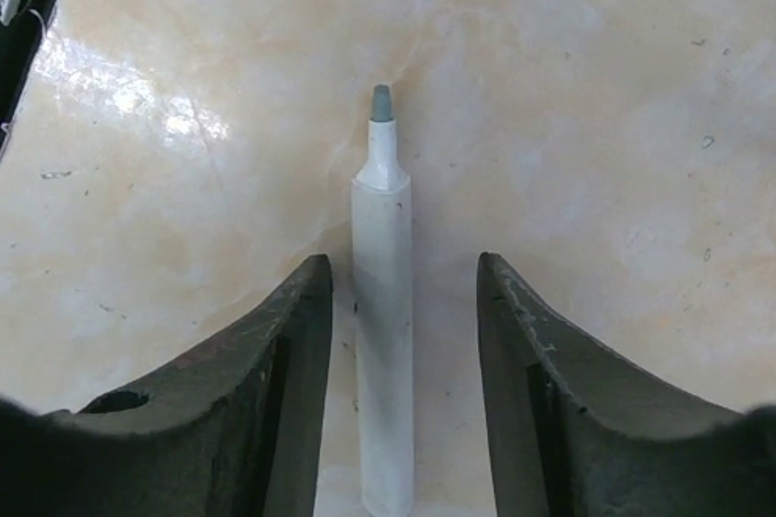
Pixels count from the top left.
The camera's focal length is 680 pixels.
Prompt: remaining end effector advance to the white marker at (380, 195) in centimetres? Tell me briefly.
Response: 0.7 cm more.

